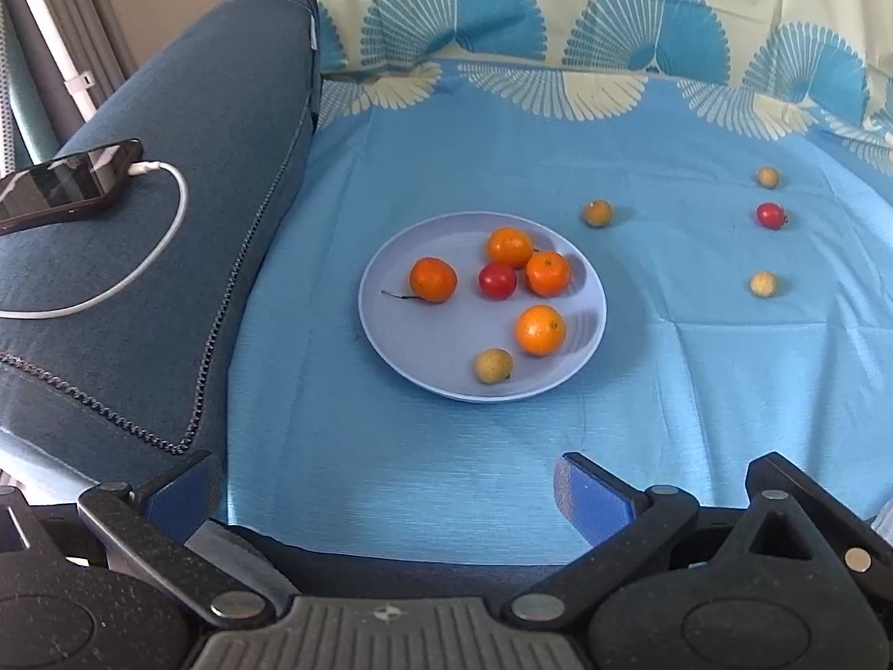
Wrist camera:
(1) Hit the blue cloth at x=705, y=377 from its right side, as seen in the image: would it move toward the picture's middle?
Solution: yes
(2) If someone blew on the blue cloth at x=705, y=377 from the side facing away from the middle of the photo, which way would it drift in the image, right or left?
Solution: left
